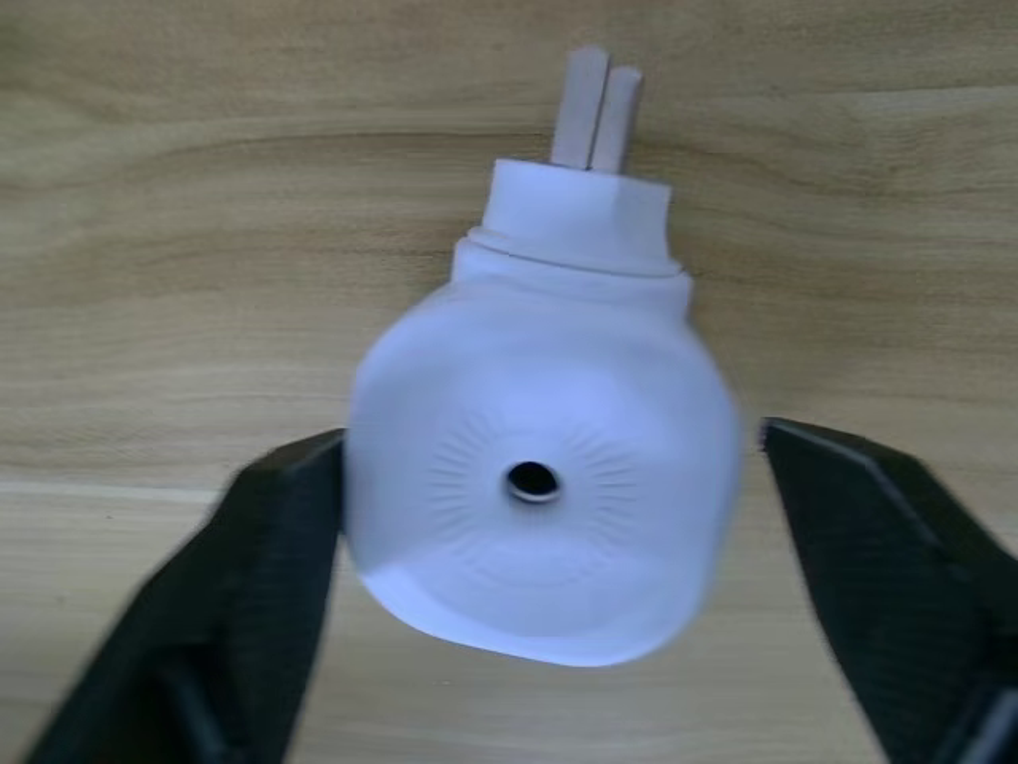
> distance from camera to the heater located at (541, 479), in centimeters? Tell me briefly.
The heater located at (541, 479) lies at roughly 8.9 cm from the camera.
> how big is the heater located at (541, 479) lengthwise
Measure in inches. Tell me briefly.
In real life, the heater located at (541, 479) is about 3.5 in long.
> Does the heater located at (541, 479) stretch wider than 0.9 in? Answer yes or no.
Yes
